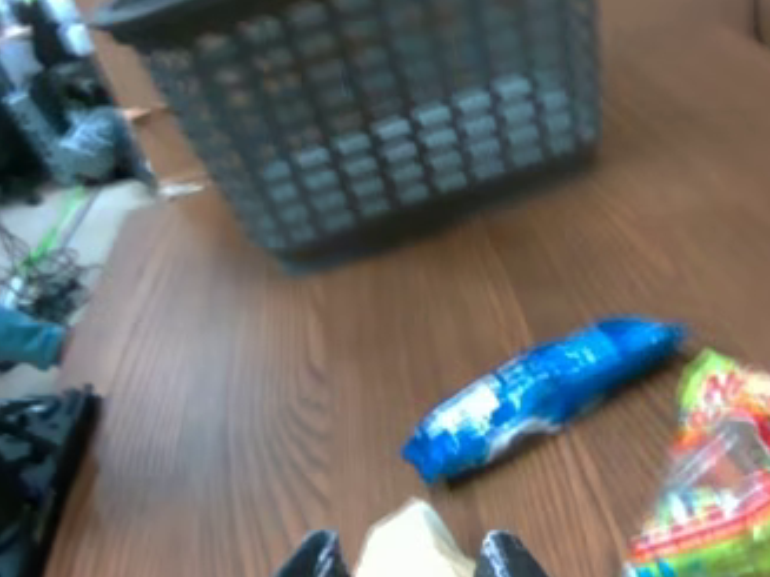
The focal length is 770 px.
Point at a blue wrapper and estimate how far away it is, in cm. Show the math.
Position in the image: (559, 377)
Edges: (414, 462), (657, 323)
Size in the image = √((657 - 414)² + (462 - 323)²) = 280 px
Physical size ≈ 17.7 cm
Depth = focal length · physical size / size in the image = 770 · 17.7 / 280 = 48.7 cm
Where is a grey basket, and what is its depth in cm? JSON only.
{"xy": [363, 36], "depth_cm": 59.5}
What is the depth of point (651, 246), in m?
0.620
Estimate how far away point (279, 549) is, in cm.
47.5
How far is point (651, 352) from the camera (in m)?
0.479
